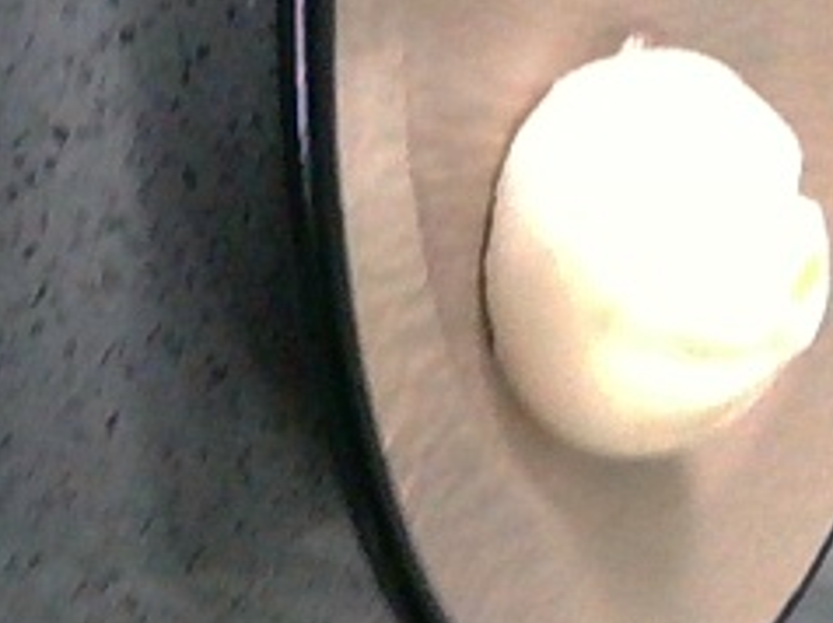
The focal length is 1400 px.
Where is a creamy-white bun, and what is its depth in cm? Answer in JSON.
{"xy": [659, 236], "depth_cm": 17.9}
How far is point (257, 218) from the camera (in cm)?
19.2
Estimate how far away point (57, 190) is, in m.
0.163
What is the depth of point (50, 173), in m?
0.162
